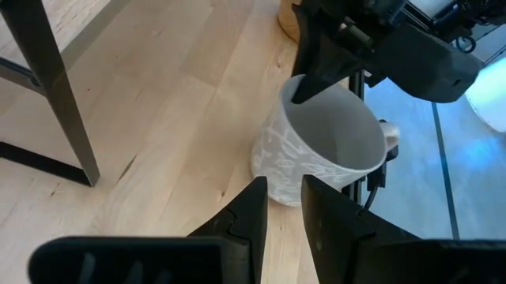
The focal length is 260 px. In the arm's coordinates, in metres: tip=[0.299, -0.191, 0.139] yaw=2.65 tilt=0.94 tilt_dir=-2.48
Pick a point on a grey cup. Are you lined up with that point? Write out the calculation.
Grey cup: at (324, 139)
Where the gripper would land, going straight down: (187, 234)
Offset right in the picture ≈ 0.114 m
Offset up in the picture ≈ 0.095 m
Picture right, in the arm's axes = (cos(yaw), sin(yaw)) = (cos(2.65), sin(2.65)) = (-0.882, 0.472)
Picture up, in the arm's axes = (-sin(yaw), cos(yaw)) = (-0.472, -0.882)
Move = offset right × picture right + offset up × picture up = 0.114 × (-0.882, 0.472) + 0.095 × (-0.472, -0.882) = (-0.145, -0.030) m
New position = tip + move = (0.299, -0.191) + (-0.145, -0.030) = (0.154, -0.221) m
Distance to move = √((-0.145)² + (-0.030)²) = 0.148 m
Lined up (within 0.02 m)? 0.148 ≥ 0.02, so no
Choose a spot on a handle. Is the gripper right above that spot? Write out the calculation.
Handle: at (390, 129)
Where the gripper would land, going straight down: (187, 234)
Offset right in the picture ≈ 0.211 m
Offset up in the picture ≈ 0.127 m
Picture right, in the arm's axes = (cos(yaw), sin(yaw)) = (cos(2.65), sin(2.65)) = (-0.882, 0.472)
Picture up, in the arm's axes = (-sin(yaw), cos(yaw)) = (-0.472, -0.882)
Move = offset right × picture right + offset up × picture up = 0.211 × (-0.882, 0.472) + 0.127 × (-0.472, -0.882) = (-0.246, -0.012) m
New position = tip + move = (0.299, -0.191) + (-0.246, -0.012) = (0.053, -0.203) m
Distance to move = √((-0.246)² + (-0.012)²) = 0.246 m
Lined up (within 0.02 m)? 0.246 ≥ 0.02, so no
